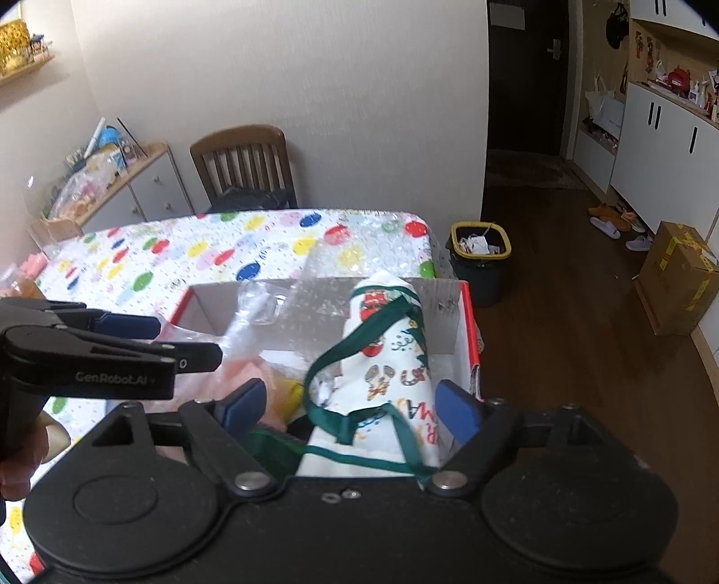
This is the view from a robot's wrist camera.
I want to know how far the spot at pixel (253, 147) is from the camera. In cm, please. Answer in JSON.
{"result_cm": 113.8}
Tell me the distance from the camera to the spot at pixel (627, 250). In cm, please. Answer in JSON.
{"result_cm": 148.3}
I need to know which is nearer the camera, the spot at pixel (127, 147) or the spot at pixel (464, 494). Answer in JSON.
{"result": "spot at pixel (464, 494)"}
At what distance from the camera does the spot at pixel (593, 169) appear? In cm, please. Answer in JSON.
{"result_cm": 191.4}
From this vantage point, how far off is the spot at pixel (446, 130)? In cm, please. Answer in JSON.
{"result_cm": 105.2}
